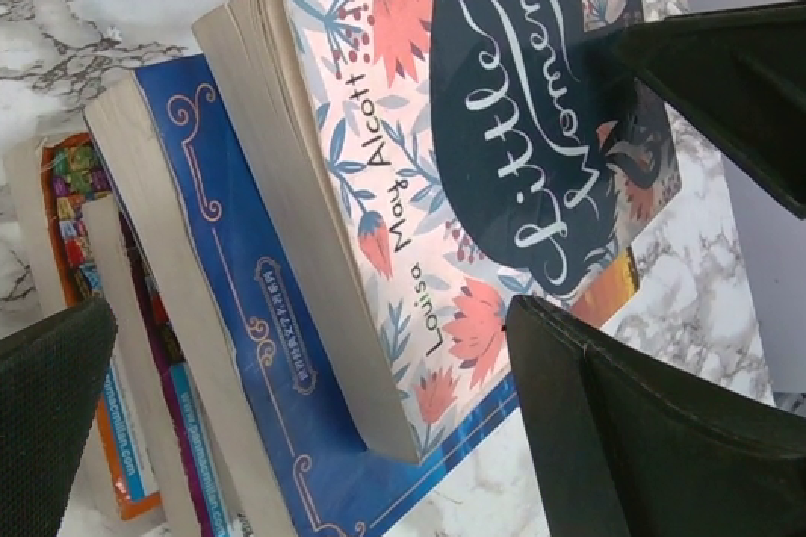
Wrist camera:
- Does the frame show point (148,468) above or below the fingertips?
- Below.
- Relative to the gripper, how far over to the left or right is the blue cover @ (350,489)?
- Right by 1.0 cm.
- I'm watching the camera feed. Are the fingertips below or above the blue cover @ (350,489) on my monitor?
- Above.
